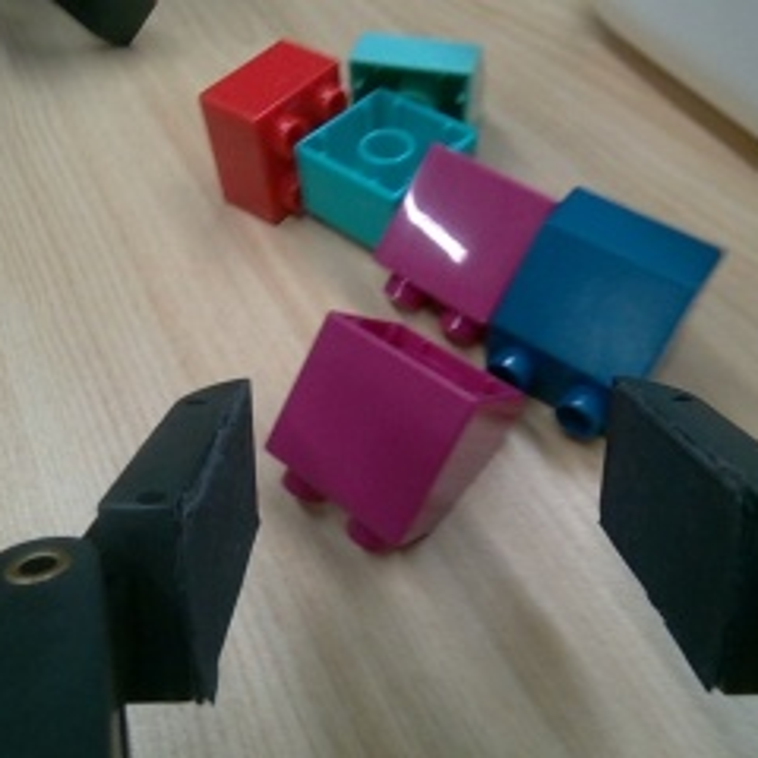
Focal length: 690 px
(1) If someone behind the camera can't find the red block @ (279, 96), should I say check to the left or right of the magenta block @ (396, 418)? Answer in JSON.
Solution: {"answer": "left"}
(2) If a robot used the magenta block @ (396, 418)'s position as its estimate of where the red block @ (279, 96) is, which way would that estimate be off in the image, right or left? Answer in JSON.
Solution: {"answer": "right"}
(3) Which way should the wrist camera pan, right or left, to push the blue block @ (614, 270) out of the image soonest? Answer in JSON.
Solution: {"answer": "left"}
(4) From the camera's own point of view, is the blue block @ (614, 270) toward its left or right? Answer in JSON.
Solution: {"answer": "right"}
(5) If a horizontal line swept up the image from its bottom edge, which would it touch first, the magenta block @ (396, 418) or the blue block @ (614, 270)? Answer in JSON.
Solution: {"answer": "the magenta block"}
